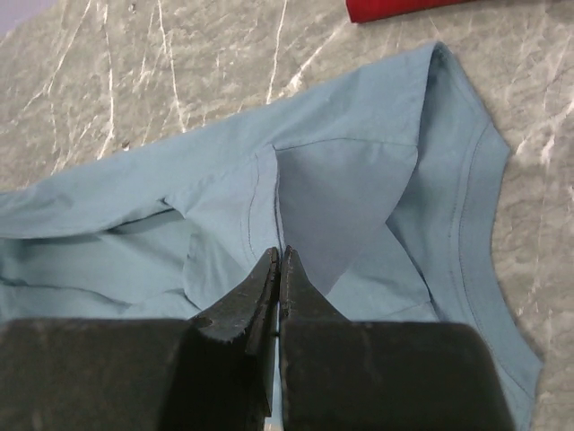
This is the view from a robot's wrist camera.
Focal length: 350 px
Prompt: So is the surface at (134,232) further from the camera than 0.2 metres, would you say? Format: JSON
Response: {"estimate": true}

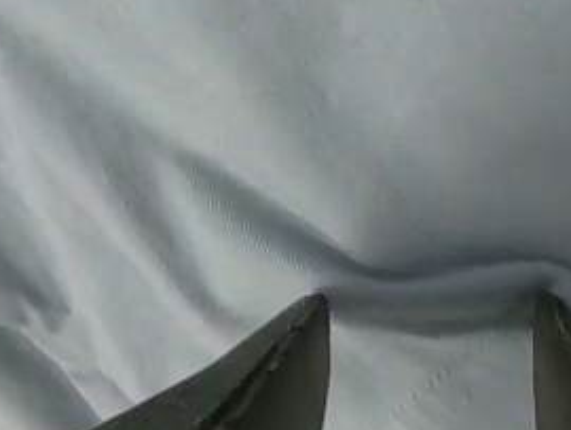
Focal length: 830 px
Prompt: So is the surface at (466,361) further from the camera than 0.2 metres, would you say? Format: JSON
Response: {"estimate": false}

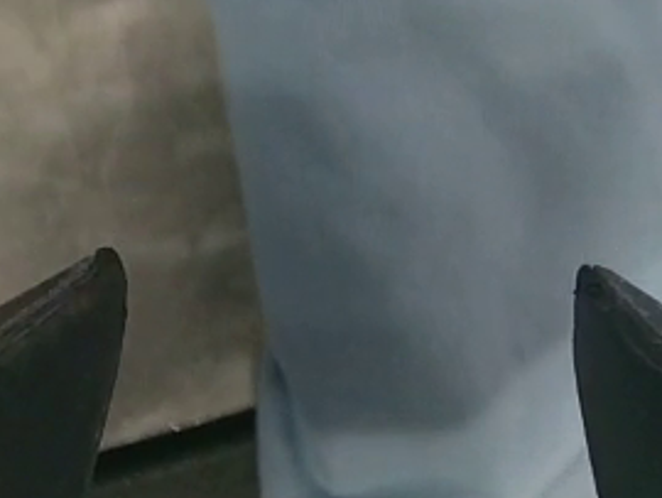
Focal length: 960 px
Prompt: So is the surface at (471,67) further from the camera than 0.11 metres, would you say? Format: JSON
Response: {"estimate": true}

